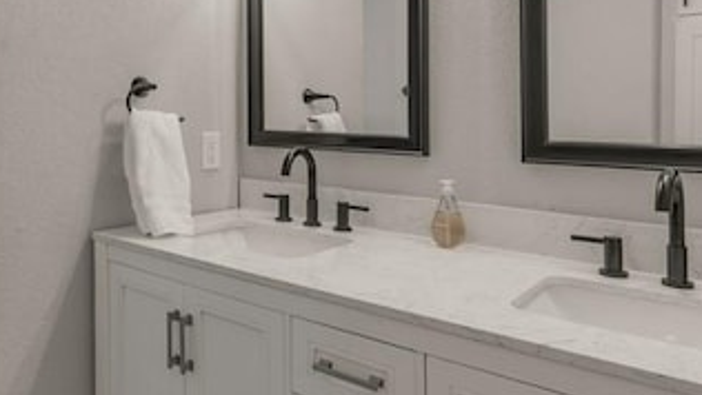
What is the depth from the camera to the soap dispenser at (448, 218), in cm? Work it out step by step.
Edges: (440, 181), (453, 248)
Real span across the view: about 18.0 cm
Span in pixels = sqrt((453 - 440)^2 + (248 - 181)^2) = 68 px
Focal length: about 610 px
Depth = focal length * real span / span in pixels = 610 * 18.0 / 68 = 161.5 cm
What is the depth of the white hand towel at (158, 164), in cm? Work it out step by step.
Edges: (147, 109), (166, 236)
Real span across the view: about 36.0 cm
Span in pixels = sqrt((166 - 147)^2 + (236 - 109)^2) = 128 px
Depth = focal length * real span / span in pixels = 610 * 36.0 / 128 = 171.6 cm
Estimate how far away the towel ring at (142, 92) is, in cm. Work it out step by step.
Edges: (125, 107), (185, 116)
Real span across the view: about 18.0 cm
Span in pixels = sqrt((185 - 125)^2 + (116 - 107)^2) = 61 px
Depth = focal length * real span / span in pixels = 610 * 18.0 / 61 = 180.0 cm
